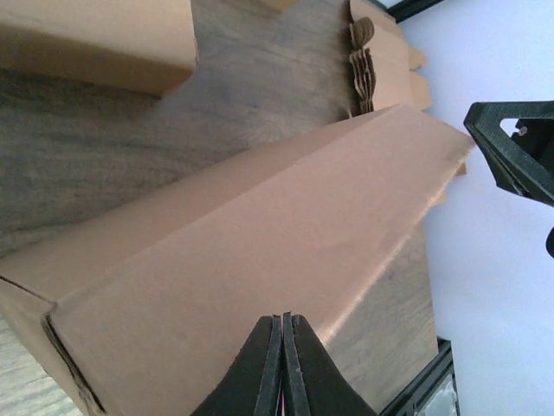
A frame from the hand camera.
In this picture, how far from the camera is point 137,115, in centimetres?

It's roughly 29.8 centimetres from the lens.

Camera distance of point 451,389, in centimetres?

Approximately 71.8 centimetres.

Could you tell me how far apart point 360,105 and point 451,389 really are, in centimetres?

62.5 centimetres

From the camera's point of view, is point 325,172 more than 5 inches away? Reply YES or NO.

YES

